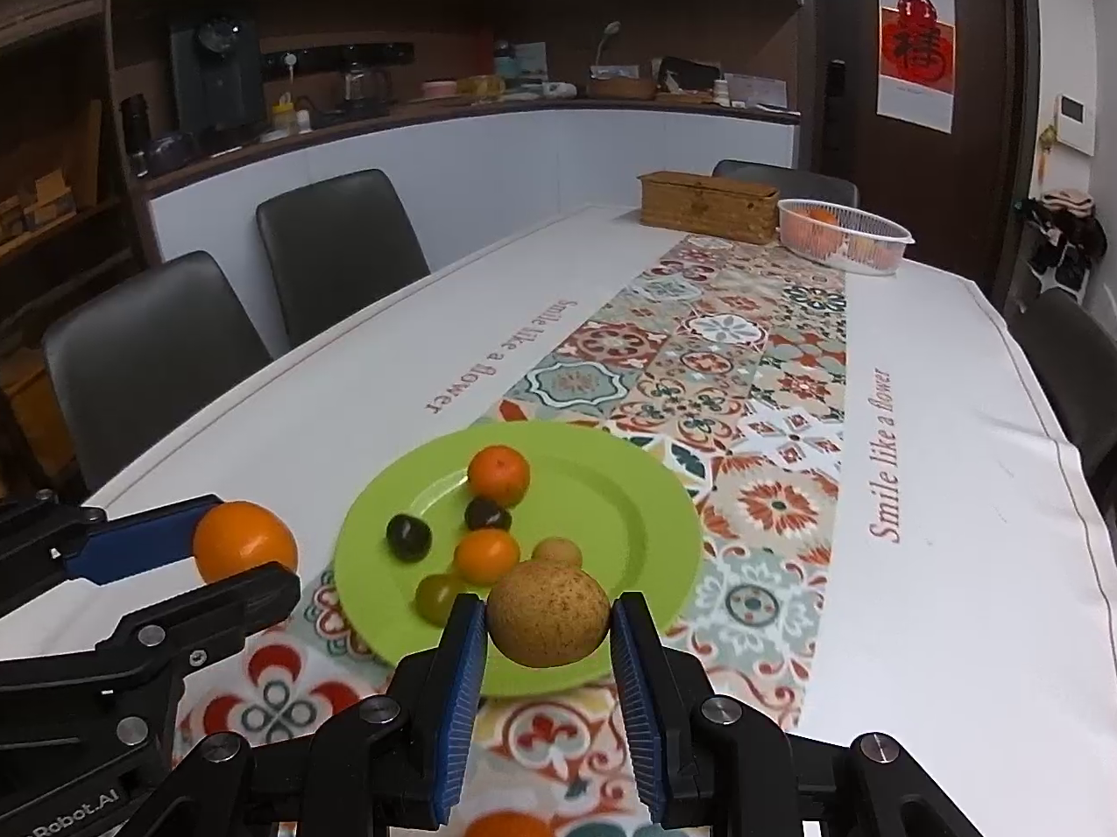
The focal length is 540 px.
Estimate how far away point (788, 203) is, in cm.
86.6
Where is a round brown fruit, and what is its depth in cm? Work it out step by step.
Position in the image: (547, 615)
Edges: (487, 614), (608, 614)
Apparent span = 608 - 487 = 121 px
Physical span ≈ 2.6 cm
Distance = focal length × physical span / apparent span = 540 × 2.6 / 121 = 11.6 cm
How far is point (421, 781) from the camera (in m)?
0.066
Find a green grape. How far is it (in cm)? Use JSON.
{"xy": [436, 594], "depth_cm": 27.2}
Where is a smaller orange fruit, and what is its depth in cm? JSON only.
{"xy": [486, 554], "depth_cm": 29.1}
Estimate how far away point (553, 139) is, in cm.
177.9
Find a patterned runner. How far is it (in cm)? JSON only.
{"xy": [752, 385], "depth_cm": 47.5}
